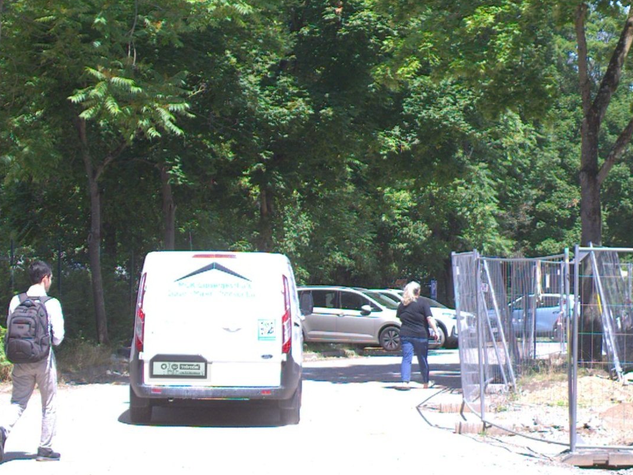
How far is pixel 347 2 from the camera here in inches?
1550

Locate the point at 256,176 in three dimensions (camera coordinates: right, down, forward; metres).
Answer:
(-1.27, -1.30, 43.01)

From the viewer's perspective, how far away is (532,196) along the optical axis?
6622 centimetres

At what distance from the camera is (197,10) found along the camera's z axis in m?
29.6

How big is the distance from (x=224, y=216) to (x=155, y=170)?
9717mm

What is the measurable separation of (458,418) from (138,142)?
1255 centimetres

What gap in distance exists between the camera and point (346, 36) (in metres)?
45.8

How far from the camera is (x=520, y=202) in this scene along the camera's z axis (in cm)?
6632

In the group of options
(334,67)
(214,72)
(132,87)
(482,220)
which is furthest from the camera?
(482,220)

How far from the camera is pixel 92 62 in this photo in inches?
1240

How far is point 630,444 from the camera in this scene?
19.6 meters

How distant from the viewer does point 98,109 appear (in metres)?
35.0

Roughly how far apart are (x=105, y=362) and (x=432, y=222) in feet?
91.7

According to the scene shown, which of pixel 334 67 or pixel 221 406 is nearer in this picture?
pixel 221 406

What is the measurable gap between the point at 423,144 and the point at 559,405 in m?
15.6

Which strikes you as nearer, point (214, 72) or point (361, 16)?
point (214, 72)

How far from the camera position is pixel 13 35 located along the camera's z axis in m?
29.9

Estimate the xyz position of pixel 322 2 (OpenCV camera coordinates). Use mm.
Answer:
(109, -4626, 39927)

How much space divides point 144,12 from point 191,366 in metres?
12.1

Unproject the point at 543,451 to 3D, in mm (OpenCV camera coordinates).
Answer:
(2247, 2111, 19974)

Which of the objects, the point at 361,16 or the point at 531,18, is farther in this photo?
the point at 361,16

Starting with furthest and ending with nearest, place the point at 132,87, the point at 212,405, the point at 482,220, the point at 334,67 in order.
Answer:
the point at 482,220
the point at 334,67
the point at 132,87
the point at 212,405

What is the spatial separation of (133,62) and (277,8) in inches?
134
